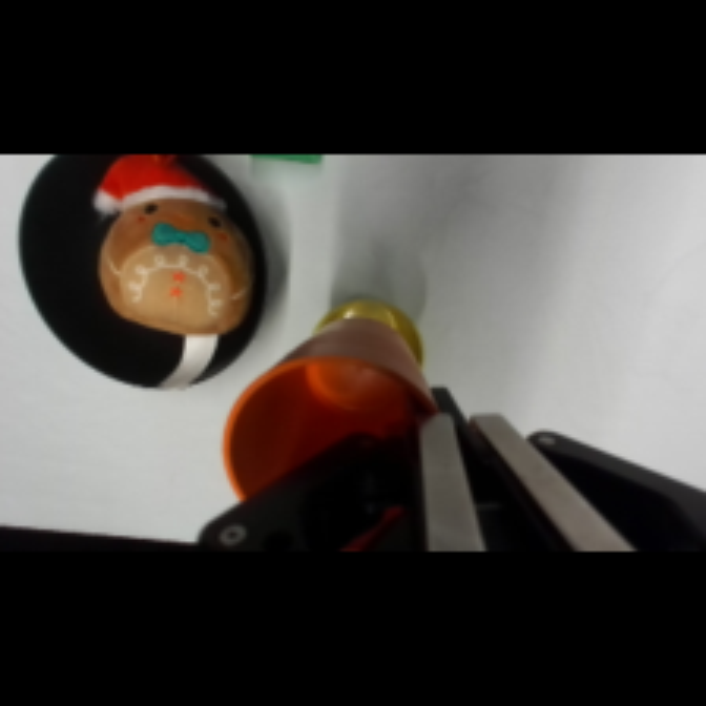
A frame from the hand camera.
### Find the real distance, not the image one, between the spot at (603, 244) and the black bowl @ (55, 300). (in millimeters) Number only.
426

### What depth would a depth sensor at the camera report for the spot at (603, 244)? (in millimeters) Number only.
307

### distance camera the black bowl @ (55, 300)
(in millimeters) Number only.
282

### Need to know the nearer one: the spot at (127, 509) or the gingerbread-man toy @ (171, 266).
gingerbread-man toy @ (171, 266)

